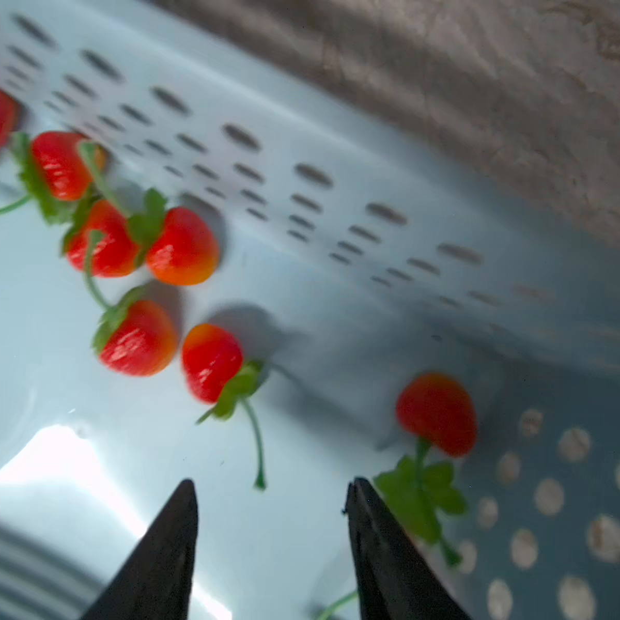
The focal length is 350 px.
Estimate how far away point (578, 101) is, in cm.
13.2
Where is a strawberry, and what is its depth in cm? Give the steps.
Position in the image: (436, 414)
Edge pixels: (425, 439), (458, 382)
Size in the image = sqrt((458 - 425)^2 + (439 - 382)^2) = 66 px
Real size: about 2.2 cm
Depth = focal length * real size / size in the image = 350 * 2.2 / 66 = 11.7 cm
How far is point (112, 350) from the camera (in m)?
0.12
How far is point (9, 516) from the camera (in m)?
0.14
